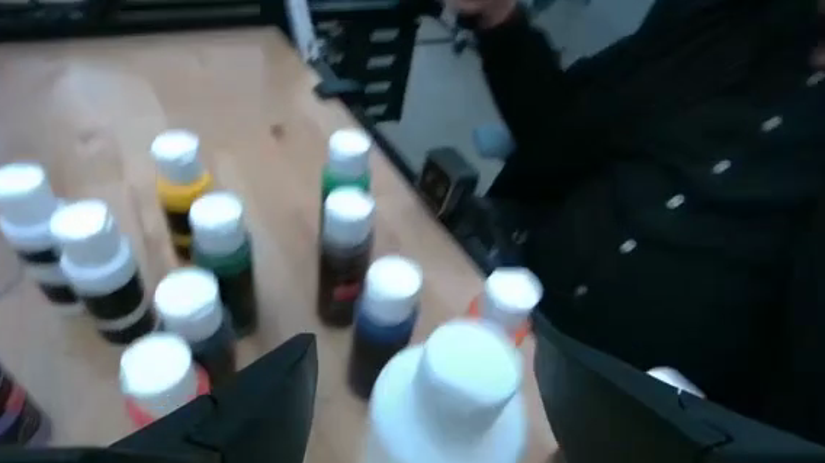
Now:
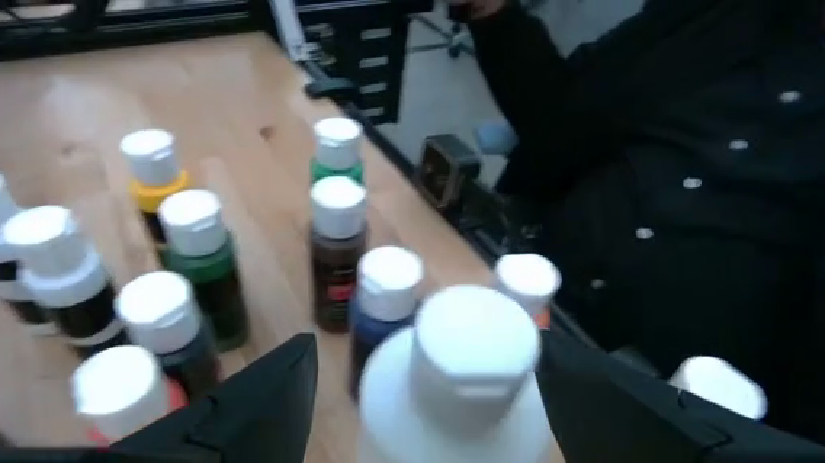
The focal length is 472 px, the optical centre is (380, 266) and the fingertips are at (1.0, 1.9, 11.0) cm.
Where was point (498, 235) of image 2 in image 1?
[490, 245]
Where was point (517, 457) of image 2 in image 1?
[496, 462]
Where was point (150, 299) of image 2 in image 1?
[185, 295]
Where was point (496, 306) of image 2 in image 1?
[484, 342]
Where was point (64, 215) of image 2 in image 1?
[104, 212]
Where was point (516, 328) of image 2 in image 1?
[500, 360]
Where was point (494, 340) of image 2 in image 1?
[484, 368]
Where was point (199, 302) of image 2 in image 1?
[221, 296]
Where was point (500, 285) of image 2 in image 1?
[489, 298]
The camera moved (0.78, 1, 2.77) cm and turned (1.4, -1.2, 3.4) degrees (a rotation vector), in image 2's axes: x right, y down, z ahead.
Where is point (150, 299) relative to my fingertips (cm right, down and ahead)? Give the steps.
In image 1: (185, 295)
Lens distortion: small
Without the rotation = (185, 295) rotated by (-1.4, 1.2, -3.4) degrees = (198, 317)
Disparity in x = 198 - 150 = 48 px
Pixels from centre = 198 - 380 = -182 px
Depth = (focal length * move right - pixels from centre * move ahead) / disparity = (472 * 0.78 - (-182) * 2.77) / 48 = (368.16 - (-504.14)) / 48 = 872.3 / 48 = 18.2 cm
Right of the camera = (x - centre x) * depth / focal length = (150 - 380) * 18.2 / 472 = -8.9 cm
Down from the camera = (y - centre y) * depth / focal length = (299 - 266) * 18.2 / 472 = 1.3 cm
Offset = (right, down, depth) - fingertips = (-8.9, 1.3, 18.2) - (1.0, 1.9, 11.0) = (-9.9, -0.6, 7.2) cm
Between the fingers? no
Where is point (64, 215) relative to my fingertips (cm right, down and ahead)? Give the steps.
In image 1: (104, 212)
Lens distortion: small
Without the rotation = (104, 212) rotated by (-1.4, 1.2, -3.4) degrees = (115, 240)
Disparity in x = 115 - 64 = 51 px
Pixels from centre = 115 - 380 = -265 px
Depth = (focal length * move right - pixels from centre * move ahead) / disparity = (472 * 0.78 - (-265) * 2.77) / 51 = (368.16 - (-734.05)) / 51 = 1102.21 / 51 = 21.6 cm
Right of the camera = (x - centre x) * depth / focal length = (64 - 380) * 21.6 / 472 = -14.5 cm
Down from the camera = (y - centre y) * depth / focal length = (215 - 266) * 21.6 / 472 = -2.3 cm
Offset = (right, down, depth) - fingertips = (-14.5, -2.3, 21.6) - (1.0, 1.9, 11.0) = (-15.5, -4.2, 10.6) cm
Between the fingers? no
